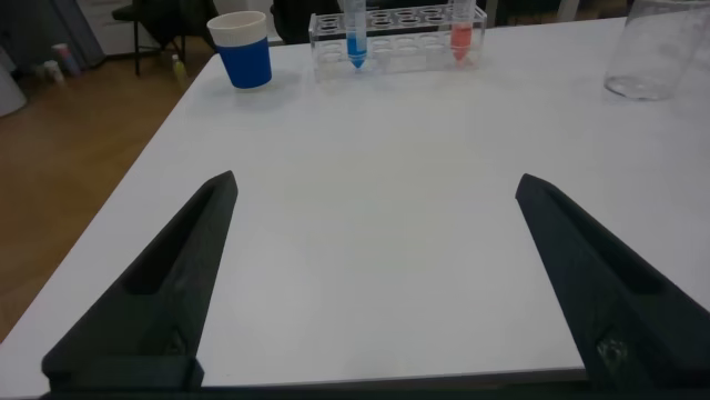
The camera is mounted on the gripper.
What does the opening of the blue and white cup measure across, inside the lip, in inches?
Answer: 2.6 inches
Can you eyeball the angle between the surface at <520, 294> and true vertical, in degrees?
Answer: 90°
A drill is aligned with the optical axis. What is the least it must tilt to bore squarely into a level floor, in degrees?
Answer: 47°
